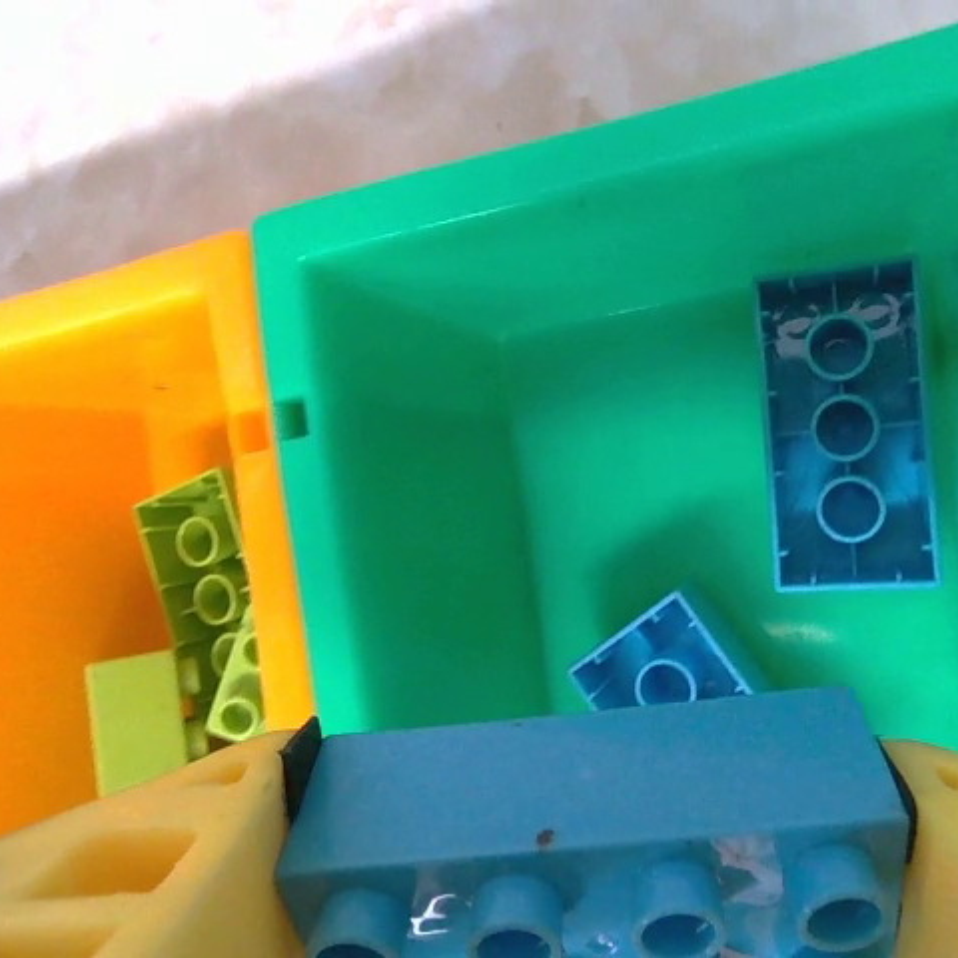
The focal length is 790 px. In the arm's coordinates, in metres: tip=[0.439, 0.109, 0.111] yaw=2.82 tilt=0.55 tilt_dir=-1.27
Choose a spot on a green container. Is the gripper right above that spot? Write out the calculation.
Green container: at (509, 338)
Spot straight below the gripper: (598, 784)
Gap right in the picture ~ -0.055 m
Gap up in the picture ~ 0.071 m
Picture right, in the arm's axes = (cos(yaw), sin(yaw)) = (cos(2.82), sin(2.82)) = (-0.949, 0.316)
Picture up, in the arm's axes = (-sin(yaw), cos(yaw)) = (-0.316, -0.949)
Move = gap right * picture right + gap up * picture up = -0.055 * (-0.949, 0.316) + 0.071 * (-0.316, -0.949) = (0.030, -0.085) m
New position = tip + move = (0.439, 0.109) + (0.030, -0.085) = (0.469, 0.024) m
Length of the move = sqrt(0.030**2 + (-0.085)**2) = 0.090 m
Lined up (within 0.02 m)? 0.090 >= 0.02, so no
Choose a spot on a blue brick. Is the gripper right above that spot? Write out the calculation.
Blue brick: at (737, 823)
Spot straight below the gripper: (598, 784)
Gap right in the picture ~ 0.019 m
Gap up in the picture ~ 0.005 m, after correcting for the viewing angle (in raw pixels, the point is below the landing spot)
Picture right, in the arm's axes = (cos(yaw), sin(yaw)) = (cos(2.82), sin(2.82)) = (-0.949, 0.316)
Picture up, in the arm's axes = (-sin(yaw), cos(yaw)) = (-0.316, -0.949)
Move = gap right * picture right + gap up * picture up = 0.019 * (-0.949, 0.316) + 0.005 * (-0.316, -0.949) = (-0.020, 0.001) m
New position = tip + move = (0.439, 0.109) + (-0.020, 0.001) = (0.419, 0.110) m
Length of the move = sqrt((-0.020)**2 + 0.001**2) = 0.02002 m
Lined up (within 0.02 m)? 0.02002 >= 0.02, so no
